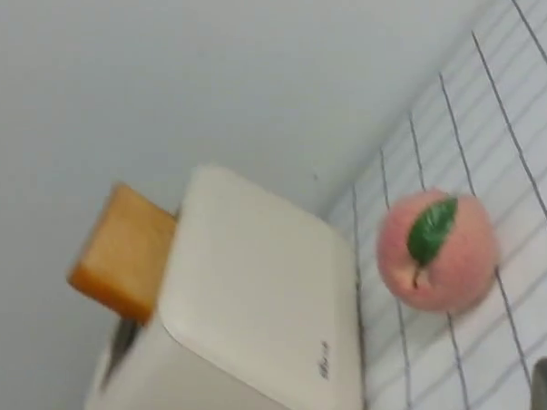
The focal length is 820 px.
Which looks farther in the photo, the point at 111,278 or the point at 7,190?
the point at 7,190

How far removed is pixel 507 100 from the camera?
631 mm

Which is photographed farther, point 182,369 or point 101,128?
point 101,128

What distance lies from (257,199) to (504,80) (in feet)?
0.733

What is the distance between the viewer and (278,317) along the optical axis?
57.6cm

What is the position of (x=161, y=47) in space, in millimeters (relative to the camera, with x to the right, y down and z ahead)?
(-102, -145, 771)

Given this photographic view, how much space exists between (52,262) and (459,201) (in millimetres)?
514

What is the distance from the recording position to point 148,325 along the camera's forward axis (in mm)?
520

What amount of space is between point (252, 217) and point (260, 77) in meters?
0.185

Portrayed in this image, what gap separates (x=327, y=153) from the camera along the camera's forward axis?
82.3 centimetres

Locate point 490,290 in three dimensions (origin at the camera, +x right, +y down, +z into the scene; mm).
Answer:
(138, 55, 515)

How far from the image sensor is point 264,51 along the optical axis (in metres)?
0.774

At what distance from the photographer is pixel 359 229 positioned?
2.529 ft

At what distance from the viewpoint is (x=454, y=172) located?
2.140 ft

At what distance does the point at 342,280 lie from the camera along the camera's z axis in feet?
2.220

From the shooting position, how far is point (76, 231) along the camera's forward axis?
0.856 m

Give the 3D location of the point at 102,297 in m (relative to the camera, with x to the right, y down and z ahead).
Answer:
(-0.111, 0.060, 0.545)

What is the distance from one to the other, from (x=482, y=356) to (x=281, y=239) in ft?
0.716

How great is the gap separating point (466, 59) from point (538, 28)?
0.354ft

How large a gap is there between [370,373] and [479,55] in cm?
30.5

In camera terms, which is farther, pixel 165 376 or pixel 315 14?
pixel 315 14
